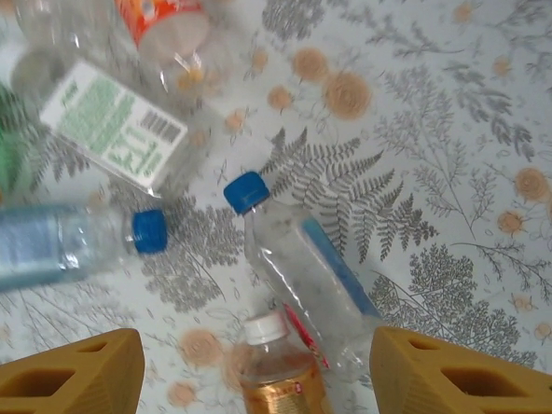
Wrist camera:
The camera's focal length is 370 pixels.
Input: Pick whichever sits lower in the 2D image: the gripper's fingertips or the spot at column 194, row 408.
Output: In the 2D image, the spot at column 194, row 408 appears lower than the gripper's fingertips.
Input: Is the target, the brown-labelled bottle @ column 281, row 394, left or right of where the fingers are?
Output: It's right for the brown-labelled bottle @ column 281, row 394.
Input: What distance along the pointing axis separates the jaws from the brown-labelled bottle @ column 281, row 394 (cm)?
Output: It's 9.0 centimetres.
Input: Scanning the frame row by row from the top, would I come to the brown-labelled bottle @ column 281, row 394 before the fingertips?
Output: No.
